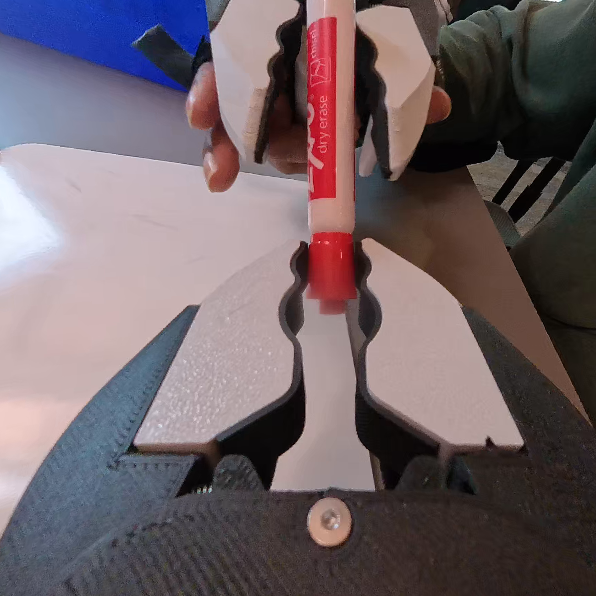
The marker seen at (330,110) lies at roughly 123 mm from the camera.
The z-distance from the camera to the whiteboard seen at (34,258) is 223 mm.
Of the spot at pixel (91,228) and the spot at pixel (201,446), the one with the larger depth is the spot at pixel (91,228).
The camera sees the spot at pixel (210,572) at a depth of 49 mm.
